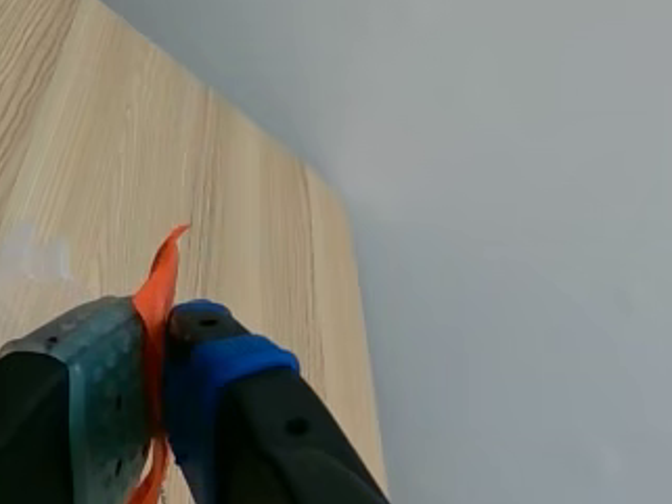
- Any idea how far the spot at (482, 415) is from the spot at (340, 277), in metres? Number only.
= 0.292
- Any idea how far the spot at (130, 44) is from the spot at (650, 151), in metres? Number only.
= 0.550
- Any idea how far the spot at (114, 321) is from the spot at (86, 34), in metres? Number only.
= 0.744
